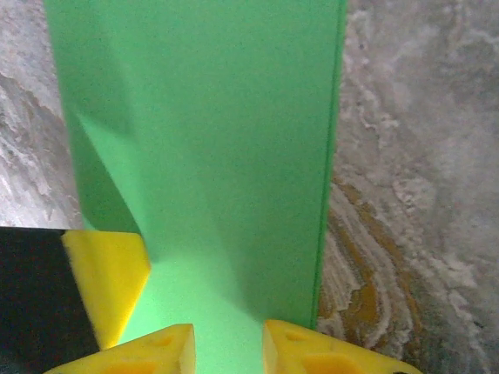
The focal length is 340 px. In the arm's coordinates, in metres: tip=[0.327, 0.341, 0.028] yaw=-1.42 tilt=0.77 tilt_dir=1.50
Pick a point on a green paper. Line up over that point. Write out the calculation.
Green paper: pixel (200, 103)
Going straight down, the gripper lands at: (249, 323)
Error right in the picture ≈ -0.014 m
Error up in the picture ≈ 0.061 m
Picture right, in the arm's axes = (cos(yaw), sin(yaw)) = (cos(-1.42), sin(-1.42)) = (0.150, -0.989)
Picture up, in the arm's axes = (-sin(yaw), cos(yaw)) = (0.989, 0.150)
Move = error right · picture right + error up · picture up = -0.014 · (0.150, -0.989) + 0.061 · (0.989, 0.150) = (0.058, 0.023) m
Target = tip + move = (0.327, 0.341) + (0.058, 0.023) = (0.385, 0.364) m
Length of the move = √(0.058² + 0.023²) = 0.062 m
Already lined up (within 0.02 m)? 0.062 ≥ 0.02, so no
